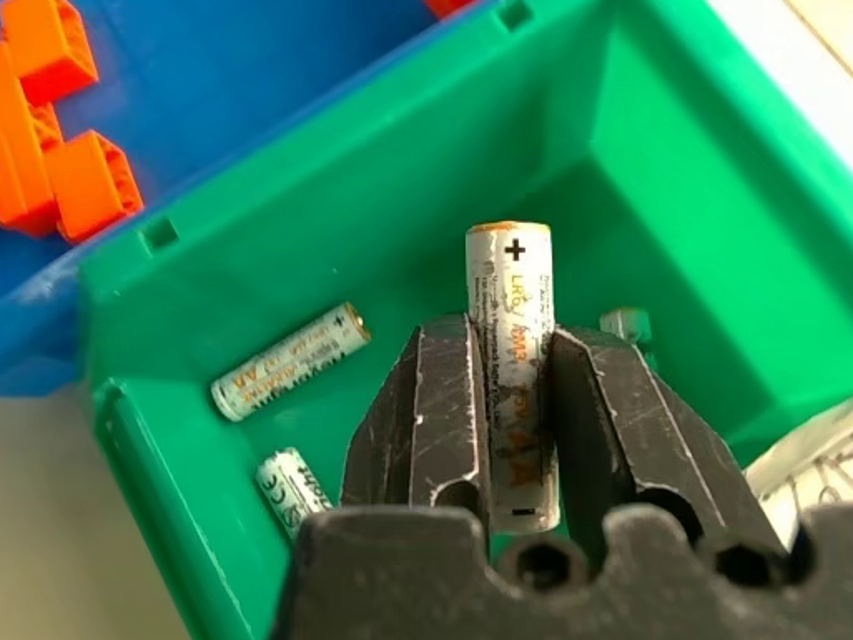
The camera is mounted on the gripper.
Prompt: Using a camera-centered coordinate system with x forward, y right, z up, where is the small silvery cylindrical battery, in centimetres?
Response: (20.7, -4.0, -0.3)

